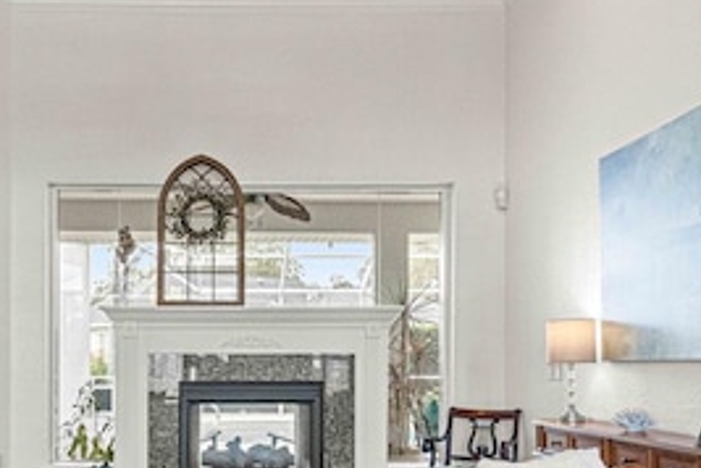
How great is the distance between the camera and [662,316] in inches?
143

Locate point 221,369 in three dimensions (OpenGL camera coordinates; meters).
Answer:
(-0.81, -0.85, -5.00)

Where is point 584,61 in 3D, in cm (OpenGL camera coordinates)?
(117, 85, -461)

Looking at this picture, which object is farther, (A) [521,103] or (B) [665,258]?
(A) [521,103]

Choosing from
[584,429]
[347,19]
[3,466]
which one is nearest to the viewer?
[584,429]

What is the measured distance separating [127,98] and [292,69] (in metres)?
1.12

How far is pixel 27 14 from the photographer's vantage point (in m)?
5.44

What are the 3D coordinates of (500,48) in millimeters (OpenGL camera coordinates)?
(949, 1188, -5878)

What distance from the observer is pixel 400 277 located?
5.67 meters

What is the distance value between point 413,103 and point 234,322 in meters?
1.92

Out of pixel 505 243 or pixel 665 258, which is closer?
pixel 665 258

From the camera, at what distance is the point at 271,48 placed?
565cm

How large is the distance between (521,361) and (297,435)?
4.89 feet

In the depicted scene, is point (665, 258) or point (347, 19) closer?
point (665, 258)

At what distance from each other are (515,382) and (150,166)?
9.12 ft

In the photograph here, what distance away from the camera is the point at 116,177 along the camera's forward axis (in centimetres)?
538

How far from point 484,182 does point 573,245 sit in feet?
3.98

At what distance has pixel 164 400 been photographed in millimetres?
4920

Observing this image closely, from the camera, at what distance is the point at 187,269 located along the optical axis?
5.34 m

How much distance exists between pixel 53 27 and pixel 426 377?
3.43 meters

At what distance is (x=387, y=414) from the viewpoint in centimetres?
528

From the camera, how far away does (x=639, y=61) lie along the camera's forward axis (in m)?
4.06

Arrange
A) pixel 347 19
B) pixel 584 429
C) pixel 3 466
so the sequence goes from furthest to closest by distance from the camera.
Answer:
1. pixel 347 19
2. pixel 3 466
3. pixel 584 429
